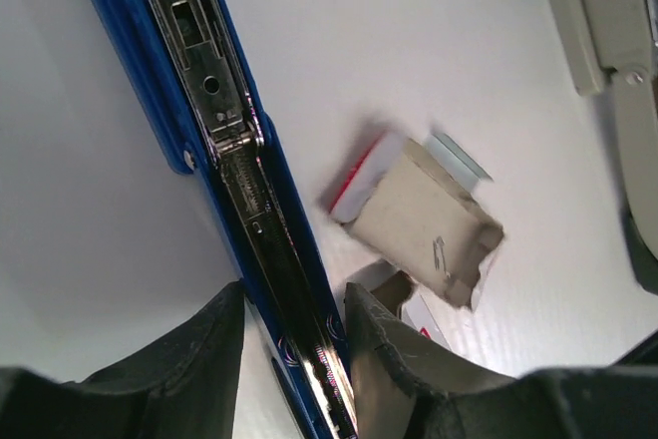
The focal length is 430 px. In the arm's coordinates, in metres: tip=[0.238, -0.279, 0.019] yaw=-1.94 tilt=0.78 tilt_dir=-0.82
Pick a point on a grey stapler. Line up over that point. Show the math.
Grey stapler: pixel (624, 47)
Spot straight below the gripper: (294, 293)
Offset right in the image: about 0.144 m
Offset up in the image: about 0.090 m
Image right, in the arm's axes = (cos(yaw), sin(yaw)) = (cos(-1.94), sin(-1.94)) = (-0.361, -0.933)
Image up, in the arm's axes = (-sin(yaw), cos(yaw)) = (0.933, -0.361)
Move = offset right * image right + offset up * image up = 0.144 * (-0.361, -0.933) + 0.090 * (0.933, -0.361) = (0.032, -0.167) m
Target = tip + move = (0.238, -0.279) + (0.032, -0.167) = (0.270, -0.446) m
Length of the move = sqrt(0.032^2 + (-0.167)^2) = 0.170 m
Lined up before the move (within 0.02 m)? 0.170 >= 0.02, so no
